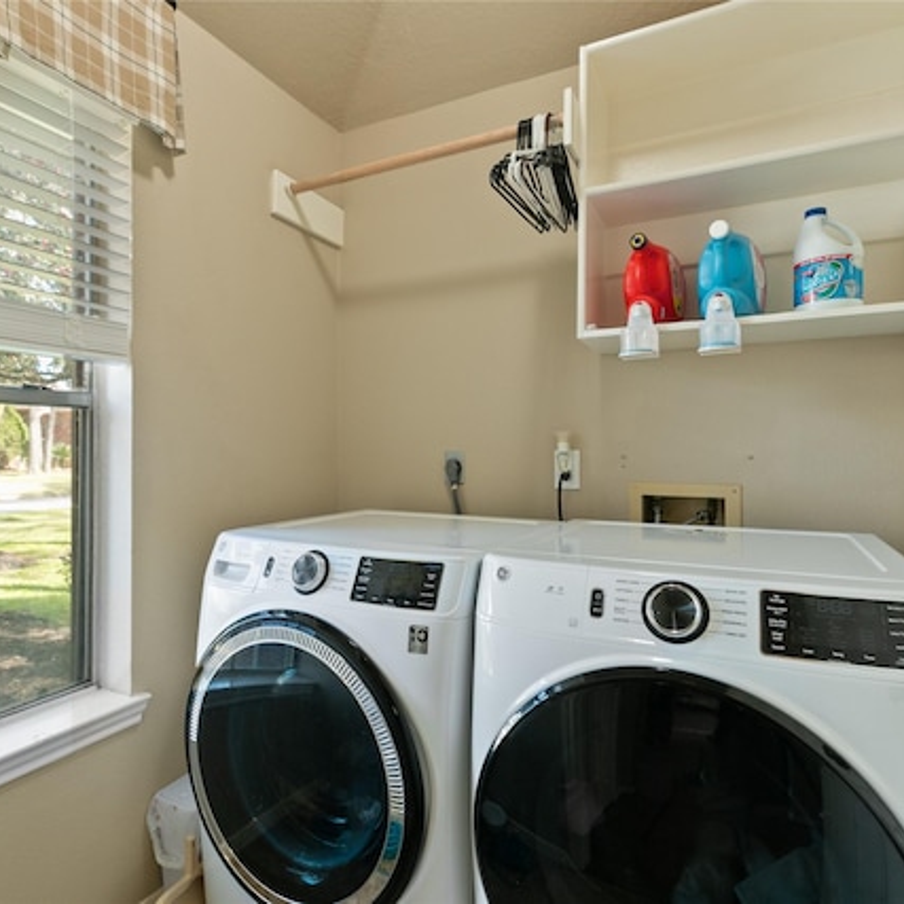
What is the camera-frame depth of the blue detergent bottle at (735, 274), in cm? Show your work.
Edges: (736, 231), (736, 316)
True span across the line of sight ≈ 19.3 cm
Span in pixels = 316 − 231 = 85 px
Focal length ≈ 630 px
Distance from the camera = focal length × true span ÷ span in pixels = 630 × 19.3 ÷ 85 = 143.0 cm
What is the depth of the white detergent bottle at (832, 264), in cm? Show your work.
Edges: (821, 206), (821, 307)
True span across the line of sight ≈ 21.3 cm
Span in pixels = 307 − 206 = 101 px
Distance from the camera = focal length × true span ÷ span in pixels = 630 × 21.3 ÷ 101 = 132.9 cm
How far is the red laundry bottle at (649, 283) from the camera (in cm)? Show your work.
Edges: (655, 243), (655, 323)
True span across the line of sight ≈ 19.3 cm
Span in pixels = 323 − 243 = 80 px
Distance from the camera = focal length × true span ÷ span in pixels = 630 × 19.3 ÷ 80 = 152.0 cm
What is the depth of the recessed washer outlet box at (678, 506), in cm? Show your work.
Edges: (629, 502), (742, 506)
True span across the line of sight ≈ 30.4 cm
Span in pixels = √((742 − 629)² + (506 − 502)²) = 113 px
Distance from the camera = focal length × true span ÷ span in pixels = 630 × 30.4 ÷ 113 = 169.5 cm
